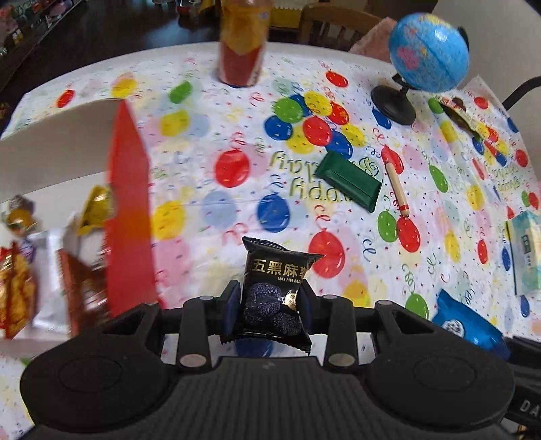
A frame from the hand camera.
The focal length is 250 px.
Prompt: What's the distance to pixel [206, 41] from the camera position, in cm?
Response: ~150.0cm

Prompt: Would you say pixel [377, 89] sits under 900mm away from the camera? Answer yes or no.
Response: Yes

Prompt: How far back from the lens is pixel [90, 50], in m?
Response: ~1.373m

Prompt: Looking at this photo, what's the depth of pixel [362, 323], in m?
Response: ~0.091m

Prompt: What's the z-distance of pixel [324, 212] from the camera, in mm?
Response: ~292mm

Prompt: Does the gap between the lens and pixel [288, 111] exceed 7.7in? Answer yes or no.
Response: Yes

